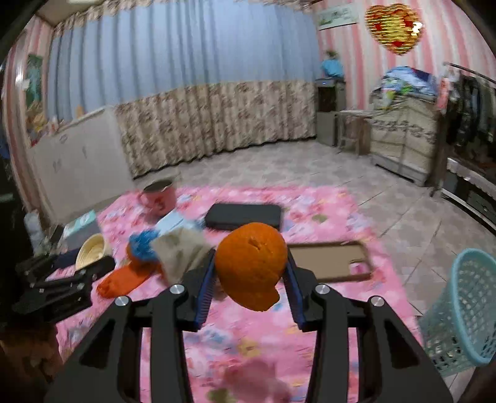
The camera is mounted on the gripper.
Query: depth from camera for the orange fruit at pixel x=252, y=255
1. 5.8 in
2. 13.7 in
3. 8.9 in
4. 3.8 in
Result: 4. 3.8 in
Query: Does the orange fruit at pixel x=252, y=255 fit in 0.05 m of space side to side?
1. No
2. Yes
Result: 2. Yes
